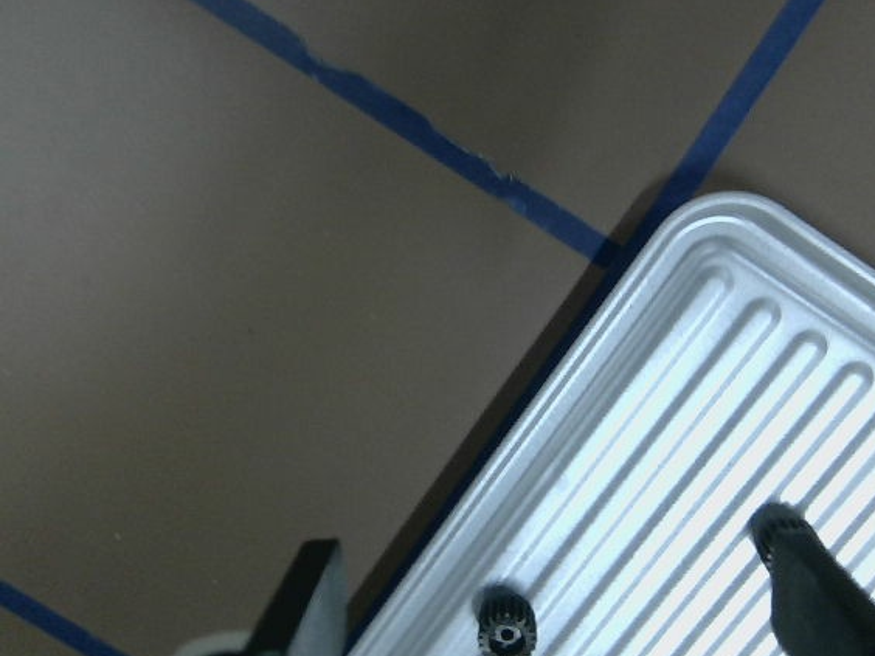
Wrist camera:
Q1. Compared with the silver ridged tray @ (745, 436), which side is the small black bearing gear @ (504, 638) on in the image, left or right?
A. left B. right
A1. A

Q2. As seen in this image, should the gripper go up or down to move away from the small black bearing gear @ (504, 638)?
A. down B. up
A2. B

Q3. Which way does the silver ridged tray @ (745, 436) have to go in the picture to reach the small black bearing gear @ (504, 638)? Up or down?
A. up B. down
A3. B

